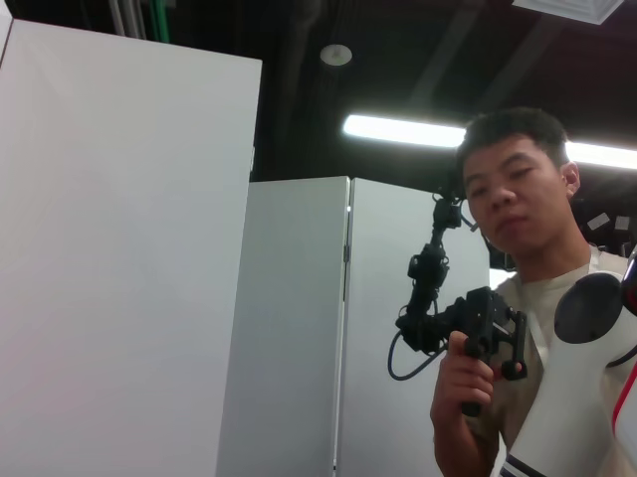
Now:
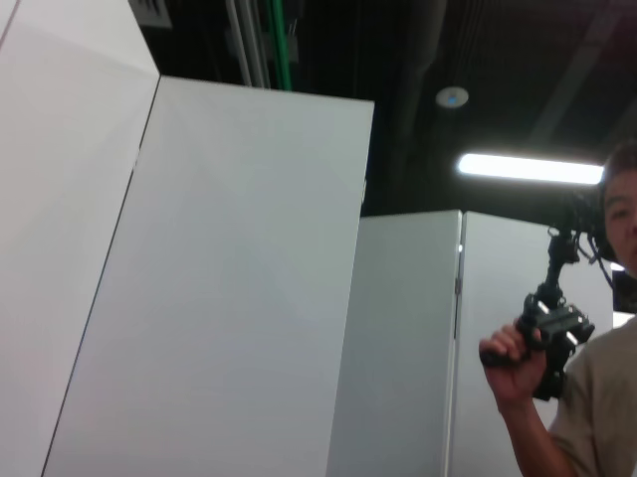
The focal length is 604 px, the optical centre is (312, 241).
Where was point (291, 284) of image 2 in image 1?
[174, 259]
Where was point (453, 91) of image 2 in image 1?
[337, 49]
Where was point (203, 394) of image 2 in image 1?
[74, 384]
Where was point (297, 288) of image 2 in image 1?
[180, 263]
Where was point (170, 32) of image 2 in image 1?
out of view
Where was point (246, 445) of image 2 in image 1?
[126, 437]
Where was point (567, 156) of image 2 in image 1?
[444, 119]
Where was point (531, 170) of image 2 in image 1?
[412, 132]
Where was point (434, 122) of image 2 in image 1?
[319, 81]
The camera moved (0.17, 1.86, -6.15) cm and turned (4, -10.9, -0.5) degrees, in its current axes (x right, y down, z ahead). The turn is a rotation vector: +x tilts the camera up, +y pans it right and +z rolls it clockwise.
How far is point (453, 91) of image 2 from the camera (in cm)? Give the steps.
In image 1: (337, 49)
Lens distortion: small
Corrected for the turn = (337, 49) rotated by (-4, 10.9, 0.5) degrees = (454, 91)
Disparity in x = 454 - 453 = 1 px, too small to triangulate
Depth ≈ 379.8 cm
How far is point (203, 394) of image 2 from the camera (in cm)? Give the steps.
In image 1: (74, 384)
Lens distortion: small
Corrected for the turn = (74, 384) rotated by (-4, 10.9, 0.5) degrees = (195, 419)
Disparity in y = 419 - 394 = 25 px
Pixels from centre = 419 - 241 = 178 px
Depth = (focal length × move down - pixels from centre × move ahead) / disparity = (604 × 1.86 - 178 × (-6.15)) / 25 = (1123.44 - (-1094.7)) / 25 = 2218.14 / 25 = 88.7 cm
